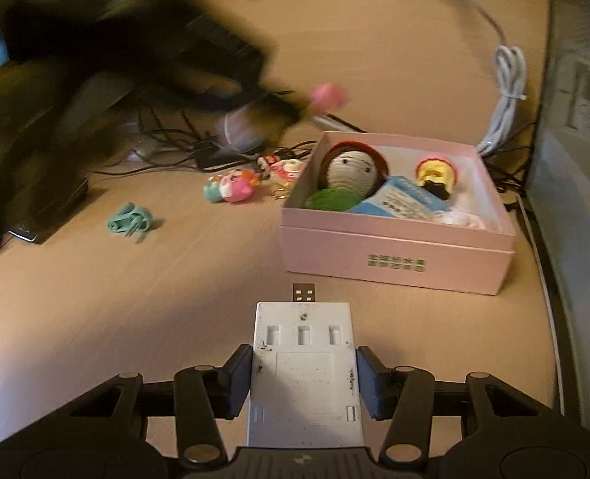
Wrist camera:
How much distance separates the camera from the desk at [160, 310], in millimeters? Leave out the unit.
295
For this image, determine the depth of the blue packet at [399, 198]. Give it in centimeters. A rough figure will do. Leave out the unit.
31
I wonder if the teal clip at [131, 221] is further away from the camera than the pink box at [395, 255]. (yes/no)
Yes
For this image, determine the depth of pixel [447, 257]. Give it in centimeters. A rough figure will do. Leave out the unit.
27
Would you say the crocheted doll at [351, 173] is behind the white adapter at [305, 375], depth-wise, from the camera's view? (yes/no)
Yes
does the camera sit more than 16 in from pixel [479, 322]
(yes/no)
No
